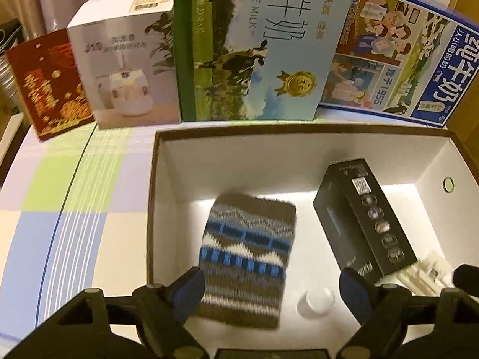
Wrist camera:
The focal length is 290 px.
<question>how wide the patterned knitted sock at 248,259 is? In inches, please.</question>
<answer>3 inches</answer>
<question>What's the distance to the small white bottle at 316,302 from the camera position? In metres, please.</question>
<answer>0.24 metres</answer>
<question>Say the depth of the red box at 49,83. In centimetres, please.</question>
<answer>27 centimetres</answer>
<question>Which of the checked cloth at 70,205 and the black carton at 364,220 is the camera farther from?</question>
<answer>The checked cloth</answer>
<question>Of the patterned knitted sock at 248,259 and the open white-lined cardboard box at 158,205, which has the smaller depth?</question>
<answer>The open white-lined cardboard box</answer>
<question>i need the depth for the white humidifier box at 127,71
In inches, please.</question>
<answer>12 inches</answer>
